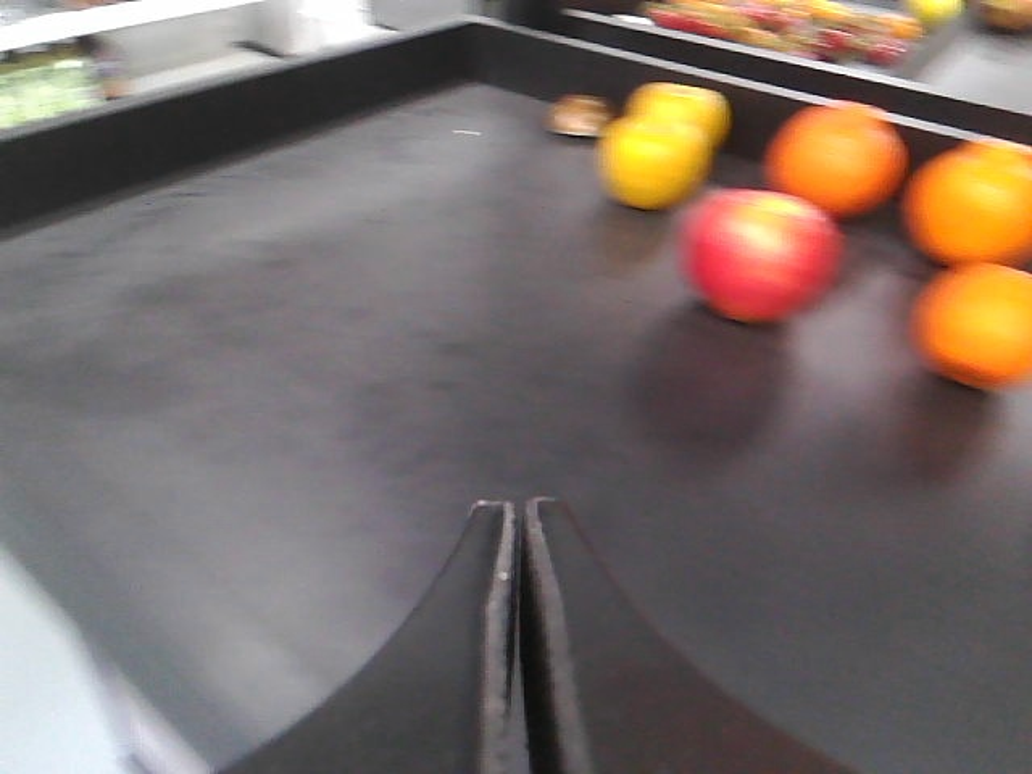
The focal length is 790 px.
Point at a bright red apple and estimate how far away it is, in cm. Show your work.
Pixel: (761, 250)
Edges: (749, 320), (769, 193)
Size in the image = √((769 - 749)² + (320 - 193)²) = 129 px
Real size ≈ 8.7 cm
Distance from the camera = focal length · real size / size in the image = 790 · 8.7 / 129 = 53.3 cm
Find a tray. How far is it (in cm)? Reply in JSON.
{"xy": [324, 305], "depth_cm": 58.2}
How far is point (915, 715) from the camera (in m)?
0.32
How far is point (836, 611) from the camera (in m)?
0.36
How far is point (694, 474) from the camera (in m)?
0.42
